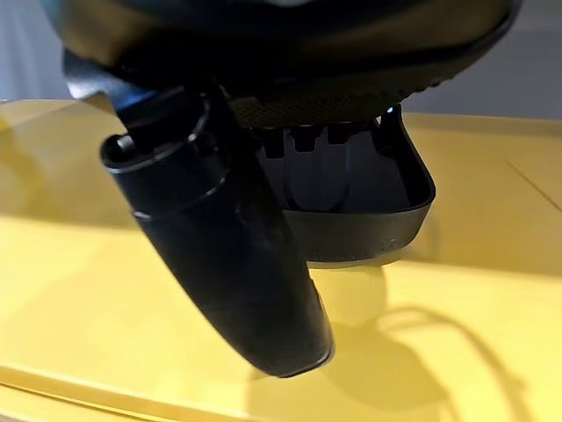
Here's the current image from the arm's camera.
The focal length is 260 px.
Need depth of the surface at (286, 350) from the camera. (Unit: centimetres) Number only. Answer: 8.2
What is the depth value of the surface at (387, 321), in centimetres? Number only. Answer: 12.7
How far does the camera sit from the surface at (122, 145), in centimetres? Number only. Answer: 5.6
I want to know how far the surface at (492, 387) is from the camera. (Unit: centimetres) Number only. Answer: 10.4
What distance is the surface at (424, 348) from the camera at, in centimetres? Number only. Answer: 11.7
How far are the surface at (420, 315) and the surface at (122, 145) from each other, in centimetres? Number only. Answer: 14.0
